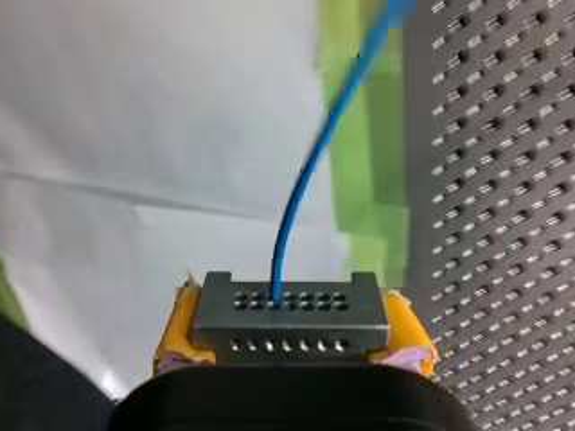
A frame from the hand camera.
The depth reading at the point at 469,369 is 16 inches.
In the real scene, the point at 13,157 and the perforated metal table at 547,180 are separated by 17 inches, point to point.
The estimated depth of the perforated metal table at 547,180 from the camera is 13 inches.
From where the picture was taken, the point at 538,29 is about 12 inches away.
